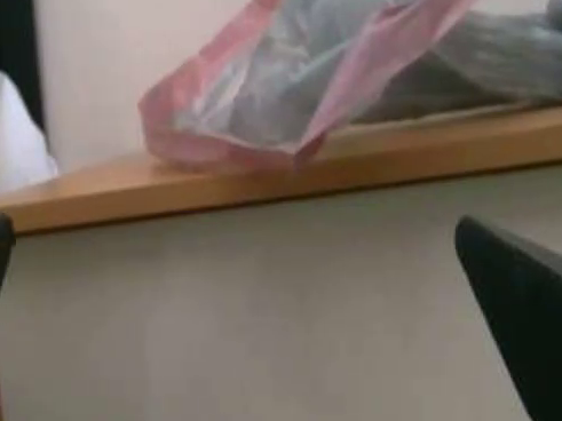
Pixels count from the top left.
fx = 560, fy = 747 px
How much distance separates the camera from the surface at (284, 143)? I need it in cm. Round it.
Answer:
26 cm.
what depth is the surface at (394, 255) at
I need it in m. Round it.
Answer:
0.30 m.
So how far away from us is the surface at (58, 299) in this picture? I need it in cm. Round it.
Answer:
31 cm.
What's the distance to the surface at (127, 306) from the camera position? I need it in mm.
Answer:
312 mm.
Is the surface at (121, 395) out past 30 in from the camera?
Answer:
No.
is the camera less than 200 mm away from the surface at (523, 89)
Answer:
No.
